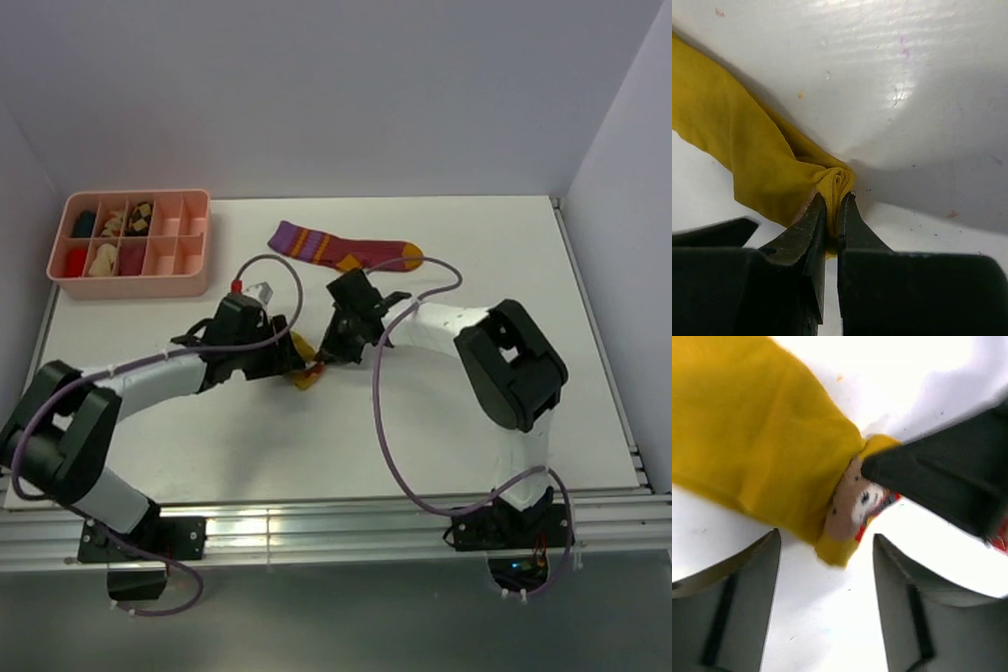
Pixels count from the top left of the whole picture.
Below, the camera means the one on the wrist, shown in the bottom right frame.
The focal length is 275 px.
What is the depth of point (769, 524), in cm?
16.8
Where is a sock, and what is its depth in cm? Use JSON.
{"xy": [734, 441], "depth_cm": 14.2}
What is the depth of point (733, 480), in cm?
14.7
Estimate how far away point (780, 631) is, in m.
0.200
